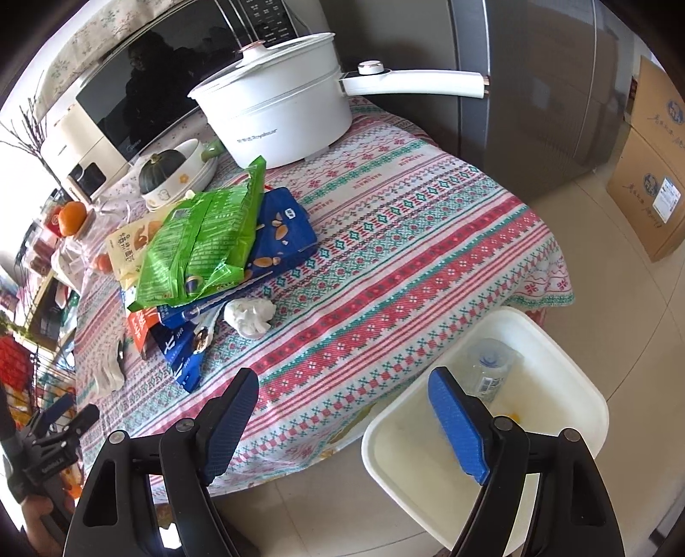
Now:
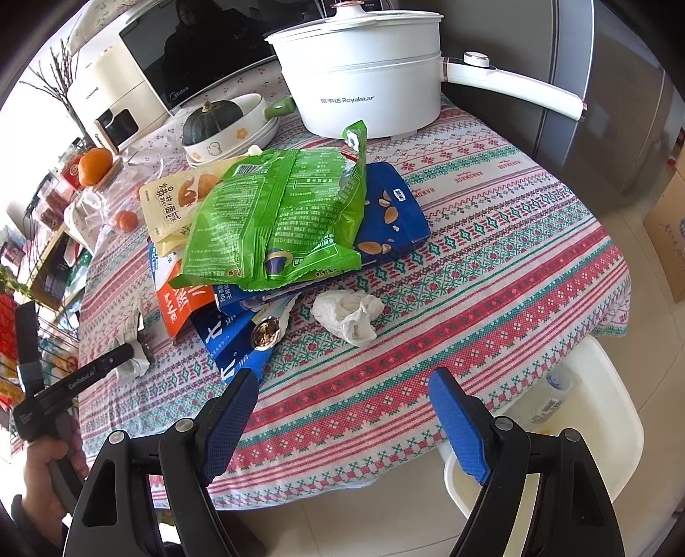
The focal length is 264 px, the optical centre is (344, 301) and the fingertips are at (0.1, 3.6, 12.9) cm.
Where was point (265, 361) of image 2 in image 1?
[202, 362]
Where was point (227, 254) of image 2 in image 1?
[163, 282]
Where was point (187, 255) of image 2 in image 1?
[139, 286]
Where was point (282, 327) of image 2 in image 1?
[210, 333]
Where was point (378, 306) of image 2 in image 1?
[267, 307]
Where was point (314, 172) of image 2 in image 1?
[222, 209]
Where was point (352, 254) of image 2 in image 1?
[237, 270]
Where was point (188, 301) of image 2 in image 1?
[145, 321]
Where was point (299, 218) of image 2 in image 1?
[205, 249]
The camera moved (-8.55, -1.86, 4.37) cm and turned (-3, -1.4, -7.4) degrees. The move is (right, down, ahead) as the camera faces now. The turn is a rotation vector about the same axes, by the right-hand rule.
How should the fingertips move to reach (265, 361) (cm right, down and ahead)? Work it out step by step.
Same point in image 1: (202, 362)
Lens distortion: too large to triangulate
Estimated depth ≈ 20.4 cm
Right of the camera ≈ -6.4 cm
Down from the camera ≈ 4.9 cm
From the fingertips = (right, down, depth) - fingertips = (-6.4, 4.9, 20.4) - (0.1, 3.6, 12.9) = (-6.5, 1.3, 7.5) cm
Between the fingers? no
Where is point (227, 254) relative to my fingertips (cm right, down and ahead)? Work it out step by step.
Same point in image 1: (163, 282)
Lens distortion: too large to triangulate
Estimated depth ≈ 17.8 cm
Right of the camera ≈ -8.5 cm
Down from the camera ≈ -3.5 cm
From the fingertips = (right, down, depth) - fingertips = (-8.5, -3.5, 17.8) - (0.1, 3.6, 12.9) = (-8.6, -7.1, 4.9) cm
Between the fingers? no
